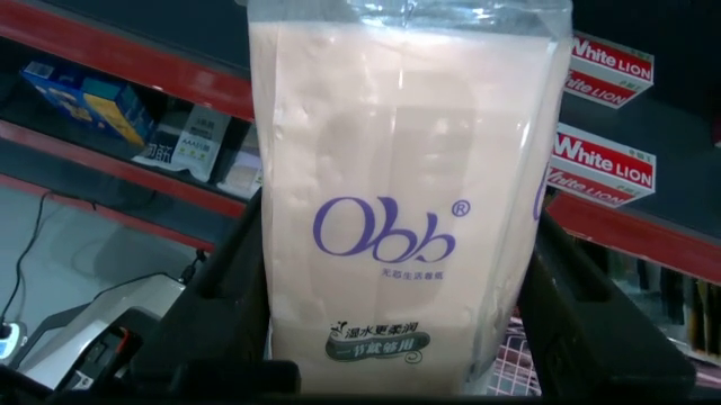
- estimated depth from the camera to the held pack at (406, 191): 7 cm
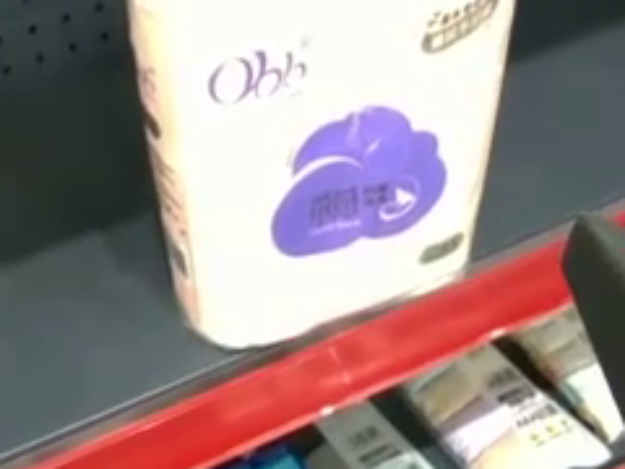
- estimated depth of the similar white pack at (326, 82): 34 cm
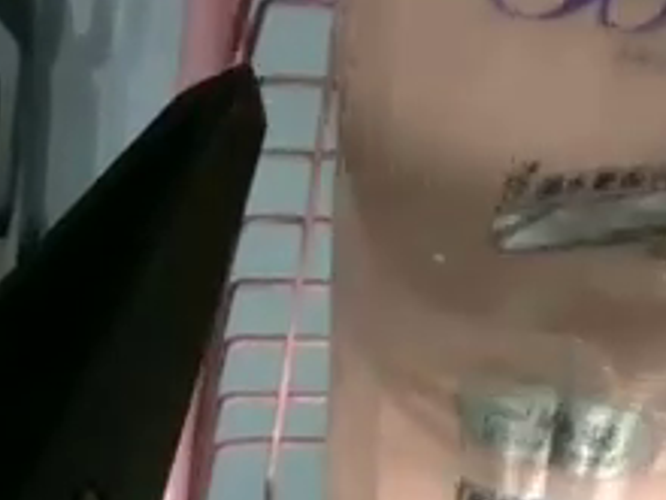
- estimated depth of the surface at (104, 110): 94 cm
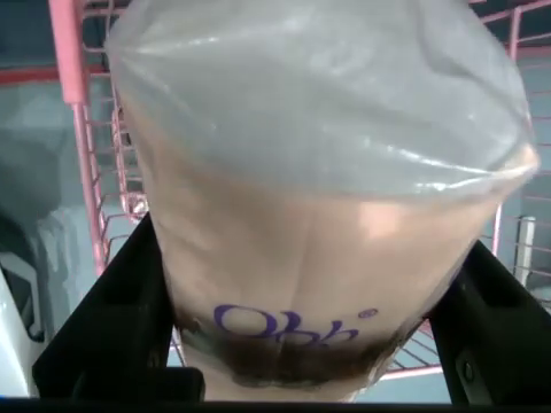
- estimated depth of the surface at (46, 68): 76 cm
